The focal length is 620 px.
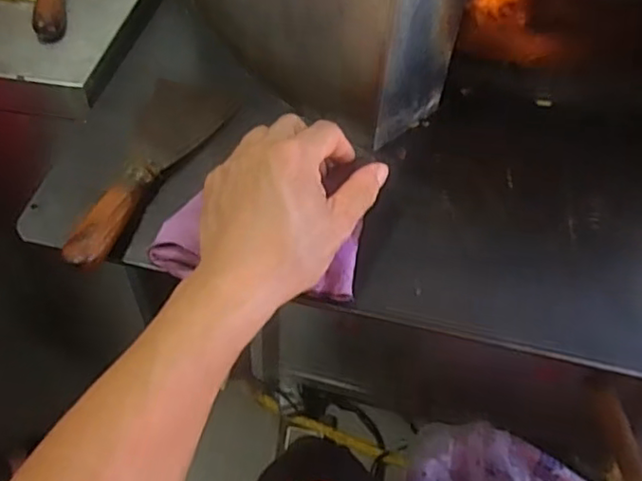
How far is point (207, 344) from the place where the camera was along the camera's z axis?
33.5cm

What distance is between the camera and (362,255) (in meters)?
0.42

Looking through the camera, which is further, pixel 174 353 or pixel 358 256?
pixel 358 256

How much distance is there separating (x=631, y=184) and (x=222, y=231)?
11.24 inches

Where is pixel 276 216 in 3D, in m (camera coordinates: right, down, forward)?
(-0.026, -0.014, 0.357)

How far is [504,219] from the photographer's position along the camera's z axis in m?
0.44

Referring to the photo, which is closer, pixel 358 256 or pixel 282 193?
pixel 282 193

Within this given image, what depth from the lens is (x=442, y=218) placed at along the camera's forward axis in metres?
0.44

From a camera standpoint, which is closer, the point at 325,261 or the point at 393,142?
the point at 325,261

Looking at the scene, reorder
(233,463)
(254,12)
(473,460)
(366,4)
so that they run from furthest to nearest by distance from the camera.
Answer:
1. (233,463)
2. (473,460)
3. (254,12)
4. (366,4)

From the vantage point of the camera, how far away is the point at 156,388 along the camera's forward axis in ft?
1.06

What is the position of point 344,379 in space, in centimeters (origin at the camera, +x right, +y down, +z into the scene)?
(3.3, 21.8, 104.0)

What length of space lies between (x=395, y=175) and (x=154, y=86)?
22.3 cm

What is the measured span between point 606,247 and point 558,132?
10.1 cm

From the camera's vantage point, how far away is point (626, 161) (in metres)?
0.46

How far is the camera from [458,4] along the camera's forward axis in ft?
1.36

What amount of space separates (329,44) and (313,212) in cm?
12.7

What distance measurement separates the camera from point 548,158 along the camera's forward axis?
0.47 metres

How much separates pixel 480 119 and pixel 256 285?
25.0 cm

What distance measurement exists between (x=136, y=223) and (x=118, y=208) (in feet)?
0.06

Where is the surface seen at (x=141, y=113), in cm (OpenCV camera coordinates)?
(-14.8, -10.5, 49.3)

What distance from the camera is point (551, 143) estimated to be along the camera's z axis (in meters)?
0.48

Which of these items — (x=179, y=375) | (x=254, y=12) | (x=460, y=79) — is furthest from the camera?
(x=460, y=79)
